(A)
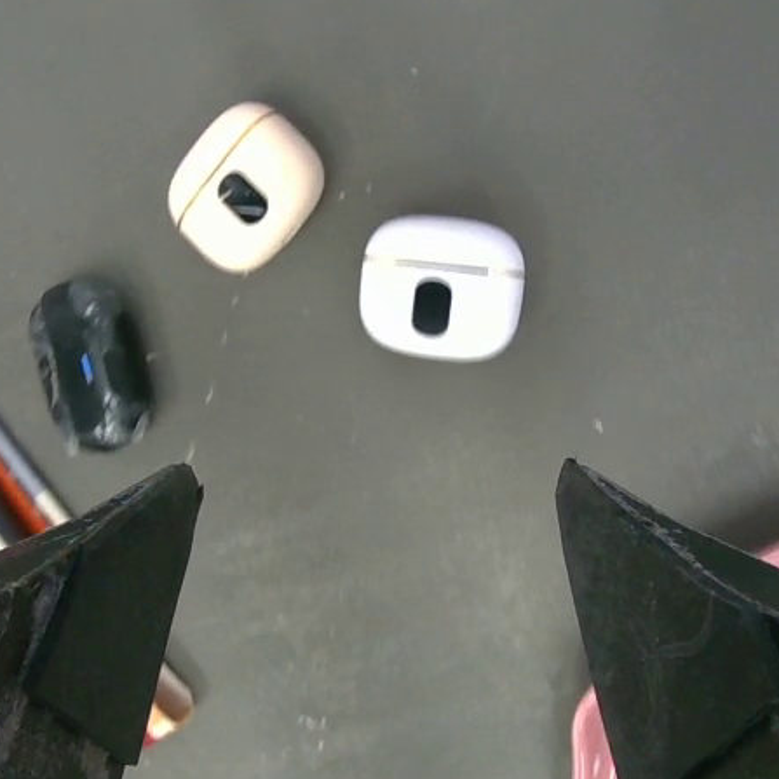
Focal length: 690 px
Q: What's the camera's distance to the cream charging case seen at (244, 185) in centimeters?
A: 22.6 cm
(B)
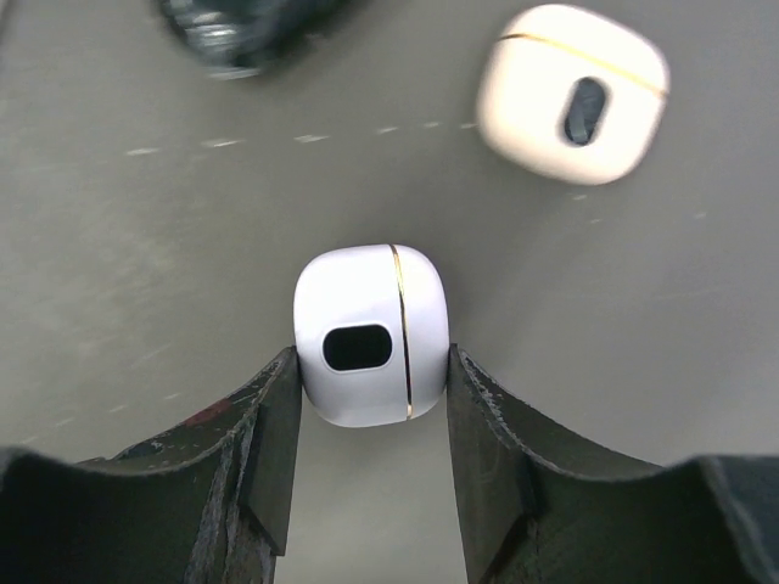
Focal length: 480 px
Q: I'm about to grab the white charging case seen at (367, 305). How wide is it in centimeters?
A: 4.3 cm
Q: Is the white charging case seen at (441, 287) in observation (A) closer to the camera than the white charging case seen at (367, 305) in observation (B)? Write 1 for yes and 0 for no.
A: 0
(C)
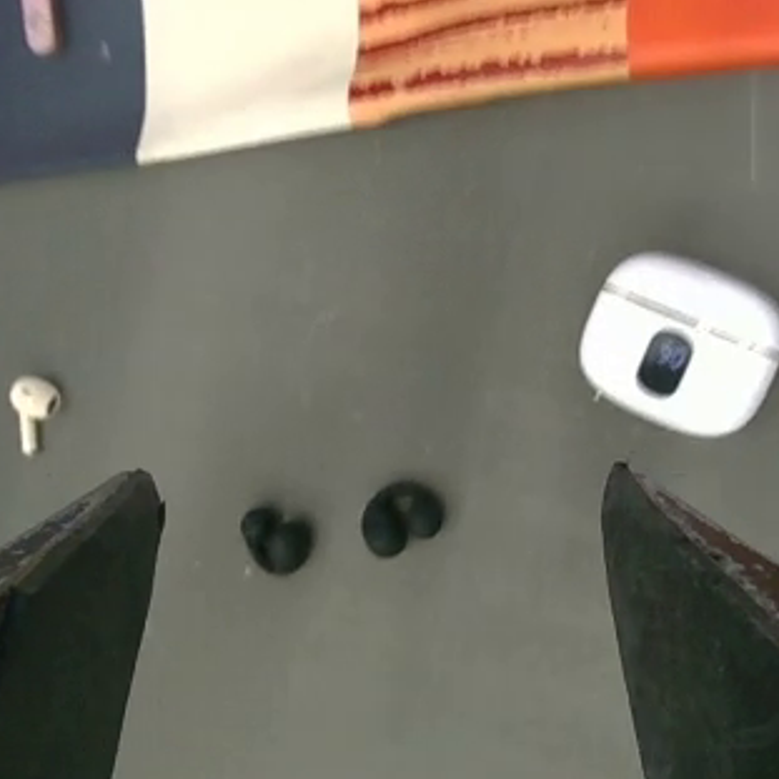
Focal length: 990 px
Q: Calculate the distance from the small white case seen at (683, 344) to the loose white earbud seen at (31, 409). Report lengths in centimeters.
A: 24.9 cm
